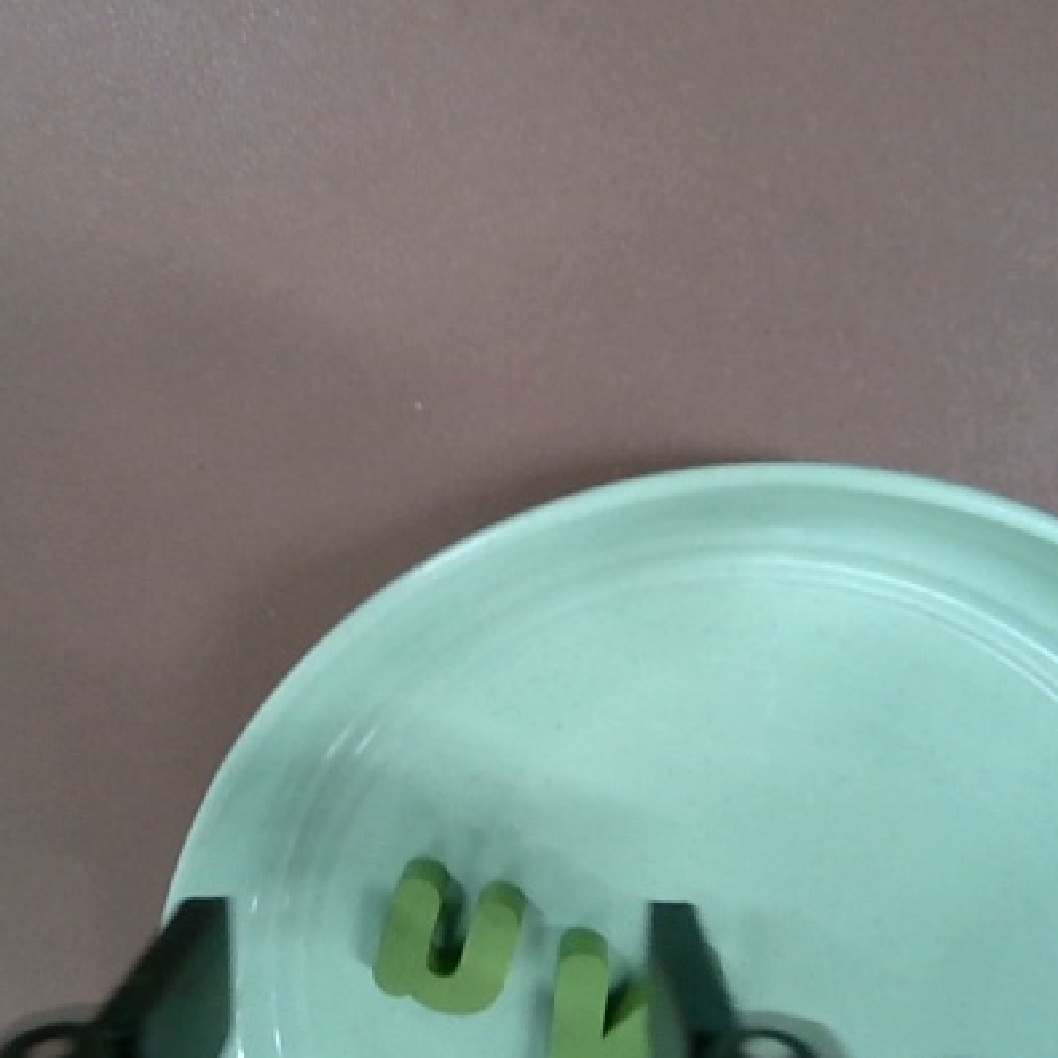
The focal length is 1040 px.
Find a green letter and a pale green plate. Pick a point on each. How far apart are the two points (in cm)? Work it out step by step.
Green letter: at (459, 981), depth ≈ 18.2 cm
Pale green plate: at (984, 802), depth ≈ 17.5 cm
Gap across the image ≈ 9.5 cm
Depth gap = 18.2 − 17.5 = 0.7 cm
Total distance = √(gap across the image² + depth gap²) = √(9.5² + 0.7²) = 9.5 cm
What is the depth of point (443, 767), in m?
0.182
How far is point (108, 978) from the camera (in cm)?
20.2
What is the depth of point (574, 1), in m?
0.164
